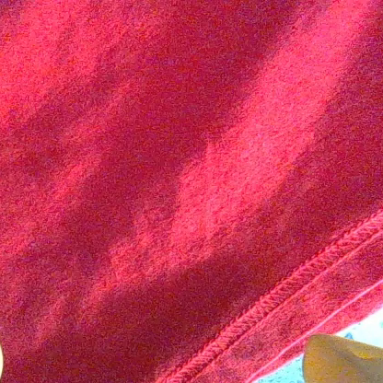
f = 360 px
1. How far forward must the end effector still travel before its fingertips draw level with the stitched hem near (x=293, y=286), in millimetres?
24 millimeters.
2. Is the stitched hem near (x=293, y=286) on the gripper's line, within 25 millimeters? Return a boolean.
False
